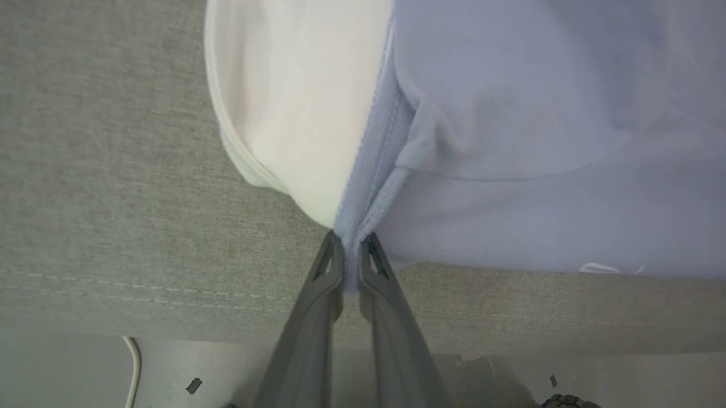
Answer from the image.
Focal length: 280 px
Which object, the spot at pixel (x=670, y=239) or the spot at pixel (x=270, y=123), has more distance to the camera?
spot at pixel (x=670, y=239)
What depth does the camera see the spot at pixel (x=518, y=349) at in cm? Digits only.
15.1
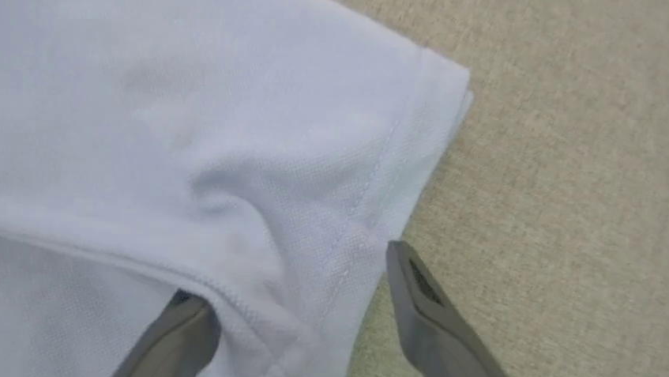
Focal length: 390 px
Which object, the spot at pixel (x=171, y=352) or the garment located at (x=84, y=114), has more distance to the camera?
garment located at (x=84, y=114)
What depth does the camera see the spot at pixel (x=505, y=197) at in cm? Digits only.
14.8
